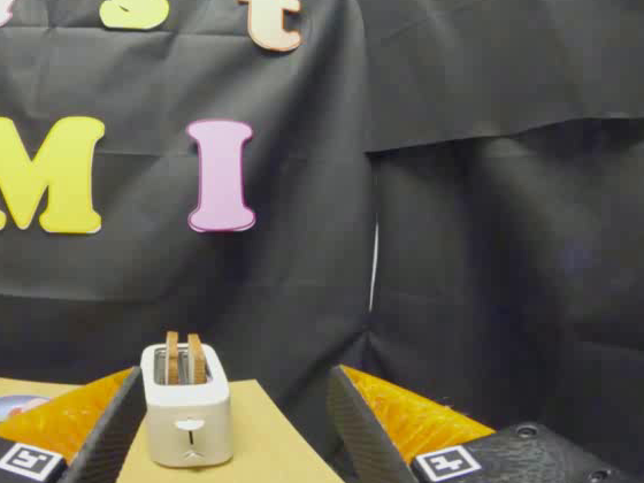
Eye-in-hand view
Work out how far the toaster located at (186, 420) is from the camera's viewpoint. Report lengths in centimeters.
It's roughly 39.2 centimeters from the lens.
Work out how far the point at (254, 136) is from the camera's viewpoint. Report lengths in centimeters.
It's roughly 90.5 centimeters from the lens.
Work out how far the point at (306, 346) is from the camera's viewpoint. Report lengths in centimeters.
It's roughly 96.2 centimeters from the lens.
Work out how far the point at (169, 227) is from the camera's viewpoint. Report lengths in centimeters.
It's roughly 80.6 centimeters from the lens.
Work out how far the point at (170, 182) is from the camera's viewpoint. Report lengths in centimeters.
It's roughly 81.2 centimeters from the lens.
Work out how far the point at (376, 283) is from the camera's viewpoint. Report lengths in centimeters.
It's roughly 105.4 centimeters from the lens.
